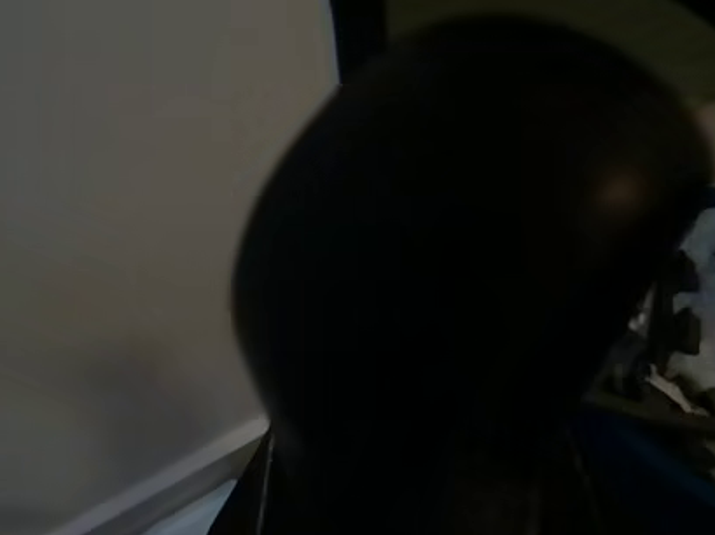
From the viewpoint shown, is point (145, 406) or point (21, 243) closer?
point (21, 243)

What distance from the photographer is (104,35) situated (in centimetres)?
32.5

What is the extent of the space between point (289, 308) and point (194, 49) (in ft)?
1.046

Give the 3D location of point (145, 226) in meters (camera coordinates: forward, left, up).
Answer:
(0.419, 0.129, 0.025)

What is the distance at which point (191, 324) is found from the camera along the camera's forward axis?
503 millimetres

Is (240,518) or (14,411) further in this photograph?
(14,411)

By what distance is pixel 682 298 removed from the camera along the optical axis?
526mm

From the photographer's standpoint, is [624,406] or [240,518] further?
[624,406]

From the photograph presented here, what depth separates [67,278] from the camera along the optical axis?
41.7 cm

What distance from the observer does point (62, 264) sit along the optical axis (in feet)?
1.338

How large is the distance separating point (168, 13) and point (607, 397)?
0.355 meters

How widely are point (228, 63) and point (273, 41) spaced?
0.089 ft

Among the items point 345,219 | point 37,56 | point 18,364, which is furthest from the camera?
point 18,364

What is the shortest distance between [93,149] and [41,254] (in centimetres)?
7.6

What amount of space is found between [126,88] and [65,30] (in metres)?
0.043

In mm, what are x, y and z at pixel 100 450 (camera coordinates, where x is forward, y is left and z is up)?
(559, 209, -147)

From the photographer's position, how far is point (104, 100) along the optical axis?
34.8cm

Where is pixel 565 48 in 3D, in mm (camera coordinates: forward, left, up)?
(68, -20, 21)

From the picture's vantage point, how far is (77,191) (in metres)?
0.378

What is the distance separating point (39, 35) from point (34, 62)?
1.3cm

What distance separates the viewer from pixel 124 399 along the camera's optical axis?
0.528m

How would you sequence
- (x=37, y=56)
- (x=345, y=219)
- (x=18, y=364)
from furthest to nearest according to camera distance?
(x=18, y=364)
(x=37, y=56)
(x=345, y=219)

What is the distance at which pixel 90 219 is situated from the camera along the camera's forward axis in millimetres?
395
